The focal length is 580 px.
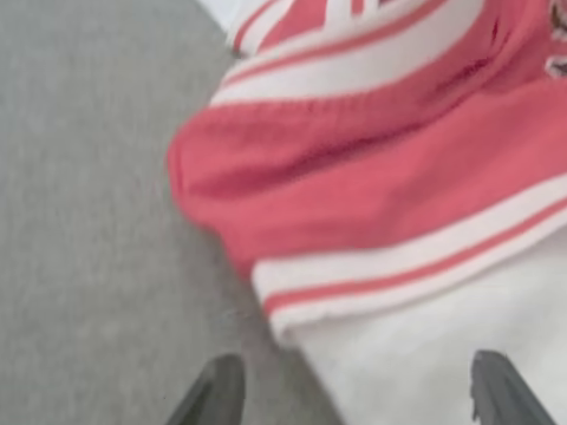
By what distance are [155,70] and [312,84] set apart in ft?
0.239

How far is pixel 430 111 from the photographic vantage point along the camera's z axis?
0.530 ft

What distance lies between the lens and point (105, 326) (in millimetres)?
135

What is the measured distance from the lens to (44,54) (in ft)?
0.698

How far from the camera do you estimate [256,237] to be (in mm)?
130

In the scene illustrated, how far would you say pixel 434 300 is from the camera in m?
0.125

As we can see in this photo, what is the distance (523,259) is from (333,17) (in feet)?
0.285

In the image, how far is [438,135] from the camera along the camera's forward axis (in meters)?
0.155

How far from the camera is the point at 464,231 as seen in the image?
0.446 feet

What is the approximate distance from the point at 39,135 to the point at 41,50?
48 millimetres

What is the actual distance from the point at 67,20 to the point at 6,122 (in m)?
0.062

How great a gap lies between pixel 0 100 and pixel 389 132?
4.67 inches

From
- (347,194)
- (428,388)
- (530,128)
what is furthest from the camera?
(530,128)

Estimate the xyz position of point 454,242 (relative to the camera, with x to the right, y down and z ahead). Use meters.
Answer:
(0.040, 0.007, 0.134)

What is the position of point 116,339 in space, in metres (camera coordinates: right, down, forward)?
(-0.038, 0.029, 0.133)

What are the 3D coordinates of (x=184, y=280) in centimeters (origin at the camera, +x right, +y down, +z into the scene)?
(-2.4, 1.7, 14.5)

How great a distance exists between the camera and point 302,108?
15.1cm

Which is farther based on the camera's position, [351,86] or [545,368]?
[351,86]

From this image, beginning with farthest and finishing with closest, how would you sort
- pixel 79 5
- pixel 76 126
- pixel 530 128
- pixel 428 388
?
pixel 79 5, pixel 76 126, pixel 530 128, pixel 428 388

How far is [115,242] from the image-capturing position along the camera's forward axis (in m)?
0.153

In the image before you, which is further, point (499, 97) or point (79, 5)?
point (79, 5)

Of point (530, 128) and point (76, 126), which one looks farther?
point (76, 126)

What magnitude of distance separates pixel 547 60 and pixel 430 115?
0.186 ft
